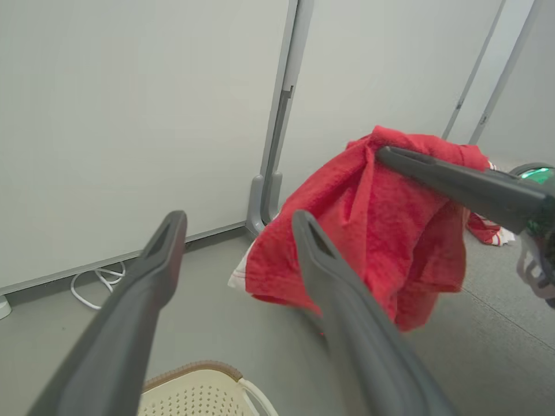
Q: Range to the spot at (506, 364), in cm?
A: 36.9cm
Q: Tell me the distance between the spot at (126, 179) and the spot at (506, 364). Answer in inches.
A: 28.0in
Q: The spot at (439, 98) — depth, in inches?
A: 50.9in
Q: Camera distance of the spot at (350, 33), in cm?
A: 80.1cm
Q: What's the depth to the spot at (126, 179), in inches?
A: 23.8in
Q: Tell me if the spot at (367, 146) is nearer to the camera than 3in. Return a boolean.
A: False
